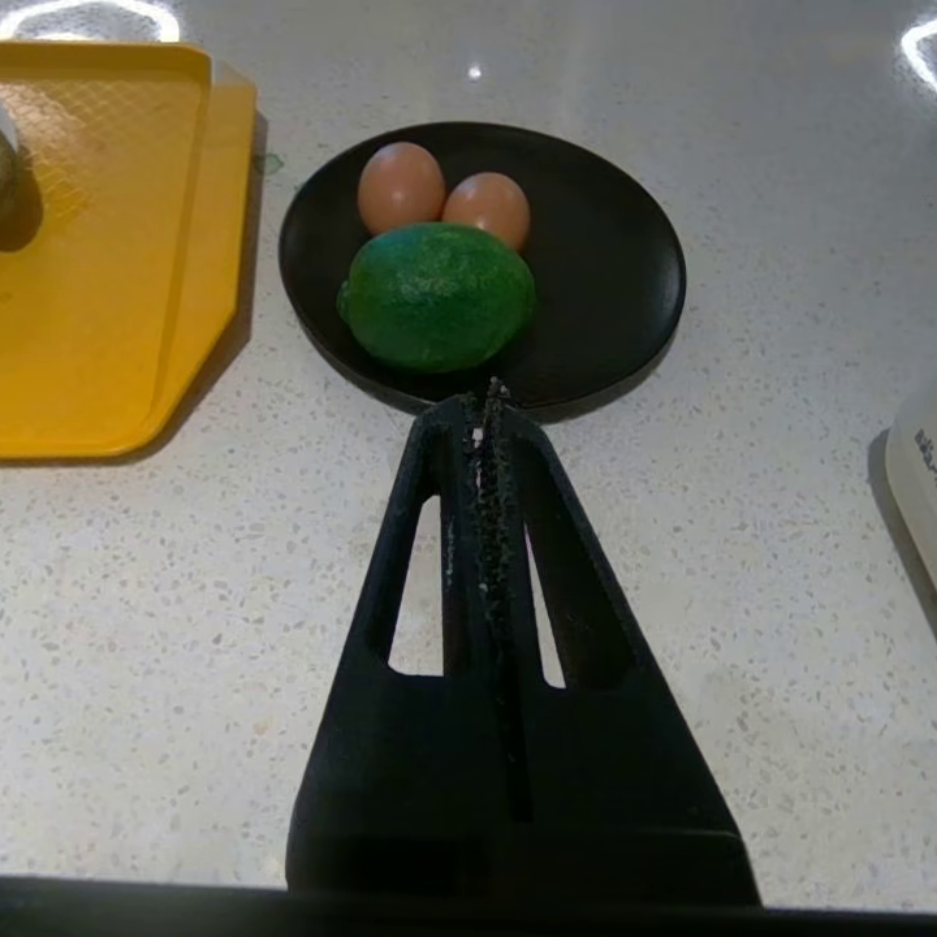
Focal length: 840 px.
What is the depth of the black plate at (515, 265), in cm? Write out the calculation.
Actual span ≈ 19.9 cm
Endpoints: (279, 260), (683, 269)
Span in pixels = √((683 - 279)² + (269 - 260)²) = 404 px
Distance = focal length · actual span / span in pixels = 840 · 19.9 / 404 = 41.4 cm
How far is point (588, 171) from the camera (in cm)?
45.7
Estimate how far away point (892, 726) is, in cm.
32.0
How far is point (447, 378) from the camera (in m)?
0.379
